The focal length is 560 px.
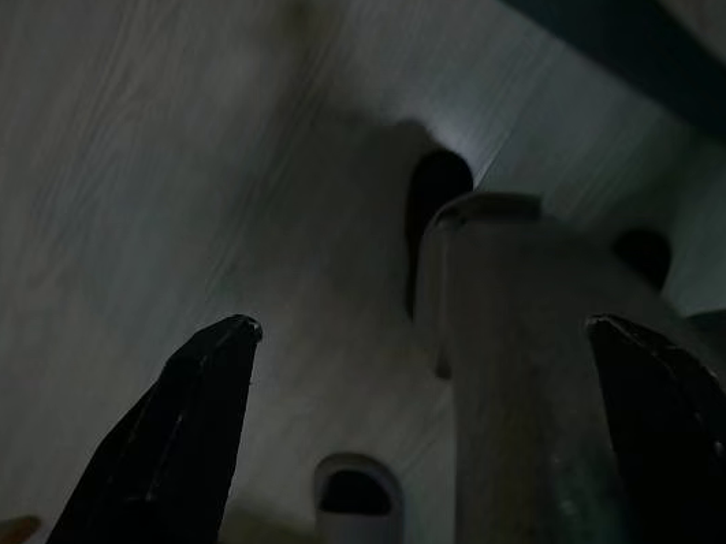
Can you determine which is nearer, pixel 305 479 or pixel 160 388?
pixel 160 388

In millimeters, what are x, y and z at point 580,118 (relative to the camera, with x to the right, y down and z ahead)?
(220, -156, 559)

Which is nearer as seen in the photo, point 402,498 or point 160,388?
point 160,388

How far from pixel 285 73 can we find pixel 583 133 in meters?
0.306

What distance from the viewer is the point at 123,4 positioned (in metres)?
0.561

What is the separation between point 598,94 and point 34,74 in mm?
567

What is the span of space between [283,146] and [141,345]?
0.931ft

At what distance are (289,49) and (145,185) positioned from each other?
20.3cm

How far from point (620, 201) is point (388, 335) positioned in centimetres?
27.9

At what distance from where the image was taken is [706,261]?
577 mm

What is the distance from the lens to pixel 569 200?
57.4 cm

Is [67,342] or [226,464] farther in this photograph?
[67,342]

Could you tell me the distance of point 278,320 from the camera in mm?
615

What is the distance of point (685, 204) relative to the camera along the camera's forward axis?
0.562 meters

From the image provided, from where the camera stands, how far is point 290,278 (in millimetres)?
601

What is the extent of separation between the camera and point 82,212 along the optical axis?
608mm

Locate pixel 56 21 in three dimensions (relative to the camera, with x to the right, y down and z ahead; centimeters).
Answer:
(-30.4, -24.9, 56.8)

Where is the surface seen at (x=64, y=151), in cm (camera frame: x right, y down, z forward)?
(-30.9, -12.6, 59.2)

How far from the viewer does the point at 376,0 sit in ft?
1.785

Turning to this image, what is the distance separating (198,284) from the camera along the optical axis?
61.5 cm

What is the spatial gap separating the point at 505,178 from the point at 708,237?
0.732 feet
